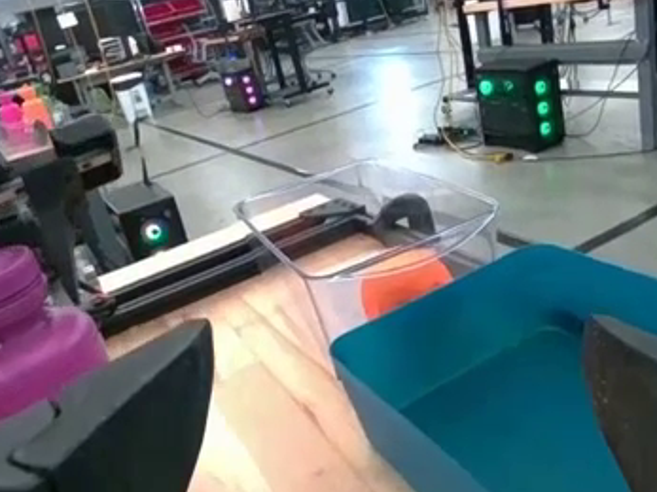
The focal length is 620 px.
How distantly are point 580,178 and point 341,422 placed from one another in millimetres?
2802

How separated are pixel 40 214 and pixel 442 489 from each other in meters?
0.276

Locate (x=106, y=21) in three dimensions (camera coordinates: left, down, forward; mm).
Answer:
(1756, -1786, 4892)

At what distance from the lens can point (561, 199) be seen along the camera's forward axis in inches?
108.09

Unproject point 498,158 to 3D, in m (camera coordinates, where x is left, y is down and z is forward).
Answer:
(-0.971, -0.501, 3.446)

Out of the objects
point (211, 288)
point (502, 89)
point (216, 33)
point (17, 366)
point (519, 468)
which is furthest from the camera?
point (216, 33)

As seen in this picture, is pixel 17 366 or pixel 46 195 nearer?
pixel 17 366

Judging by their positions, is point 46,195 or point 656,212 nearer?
point 46,195

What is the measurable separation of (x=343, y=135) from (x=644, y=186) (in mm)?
2329

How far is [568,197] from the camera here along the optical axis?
2.751 metres

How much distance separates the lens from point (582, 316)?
0.429 metres

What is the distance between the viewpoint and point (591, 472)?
0.326m

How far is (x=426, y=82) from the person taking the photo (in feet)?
16.820

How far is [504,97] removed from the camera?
136.62 inches

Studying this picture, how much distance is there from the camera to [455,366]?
428 millimetres

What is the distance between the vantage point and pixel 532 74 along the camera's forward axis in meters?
3.264

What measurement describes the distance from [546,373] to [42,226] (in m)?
0.335

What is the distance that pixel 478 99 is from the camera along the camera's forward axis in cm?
364.2

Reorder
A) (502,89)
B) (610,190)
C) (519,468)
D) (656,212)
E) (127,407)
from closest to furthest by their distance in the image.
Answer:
(127,407) → (519,468) → (656,212) → (610,190) → (502,89)

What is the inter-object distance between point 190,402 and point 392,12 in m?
5.925

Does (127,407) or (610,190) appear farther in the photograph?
(610,190)

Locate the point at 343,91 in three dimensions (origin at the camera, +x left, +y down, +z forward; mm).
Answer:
(-145, -1413, 5592)

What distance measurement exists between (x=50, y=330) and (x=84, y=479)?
28.8 cm
